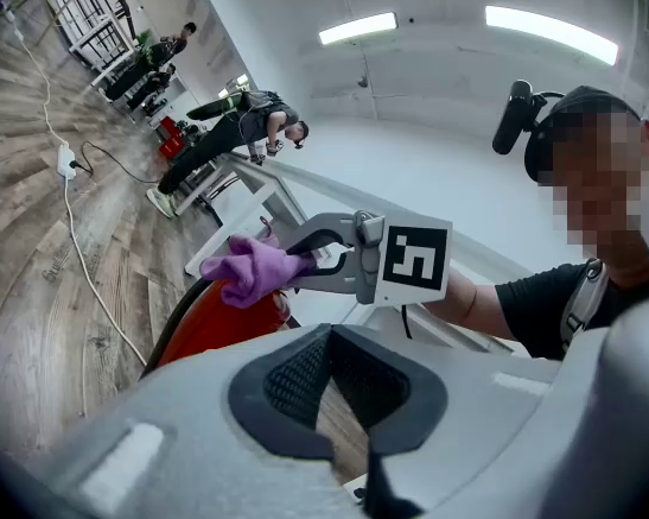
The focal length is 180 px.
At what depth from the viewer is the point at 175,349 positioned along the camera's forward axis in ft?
0.670

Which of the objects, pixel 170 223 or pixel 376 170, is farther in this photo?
pixel 376 170

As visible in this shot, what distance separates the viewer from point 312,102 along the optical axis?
2.810 meters

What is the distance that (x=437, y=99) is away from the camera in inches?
57.08

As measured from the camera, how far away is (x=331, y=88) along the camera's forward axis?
2.387 metres

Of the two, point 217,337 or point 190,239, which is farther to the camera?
point 190,239

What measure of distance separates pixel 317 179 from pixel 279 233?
2.791ft

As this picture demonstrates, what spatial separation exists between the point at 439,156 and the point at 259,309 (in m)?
2.242

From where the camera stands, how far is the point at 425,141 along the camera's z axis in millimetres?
1736

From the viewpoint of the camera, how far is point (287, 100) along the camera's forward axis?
259.7 centimetres

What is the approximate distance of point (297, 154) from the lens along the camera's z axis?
8.120 feet

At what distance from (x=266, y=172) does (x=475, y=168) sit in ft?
6.464

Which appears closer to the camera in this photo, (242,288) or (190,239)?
(242,288)

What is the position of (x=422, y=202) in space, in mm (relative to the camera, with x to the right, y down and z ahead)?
(871, -489, 1414)

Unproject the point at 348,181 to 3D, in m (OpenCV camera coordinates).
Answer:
(0.258, -0.849, 1.828)

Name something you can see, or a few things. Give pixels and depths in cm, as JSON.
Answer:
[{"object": "cloth", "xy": [258, 270], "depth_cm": 17.2}, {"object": "red cylinder", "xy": [221, 324], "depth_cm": 21.5}]

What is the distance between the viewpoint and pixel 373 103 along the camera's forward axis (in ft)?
6.764

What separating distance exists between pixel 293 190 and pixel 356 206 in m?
0.958
